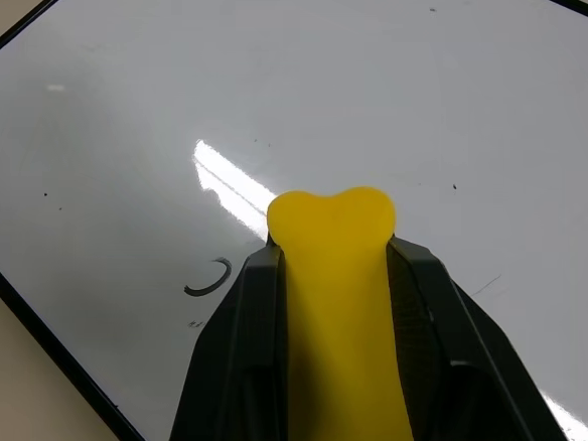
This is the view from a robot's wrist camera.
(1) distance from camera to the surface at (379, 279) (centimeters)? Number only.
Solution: 9.5
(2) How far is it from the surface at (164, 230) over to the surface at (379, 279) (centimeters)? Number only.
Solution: 8.0
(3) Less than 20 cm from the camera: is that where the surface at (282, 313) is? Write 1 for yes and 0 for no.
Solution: 1
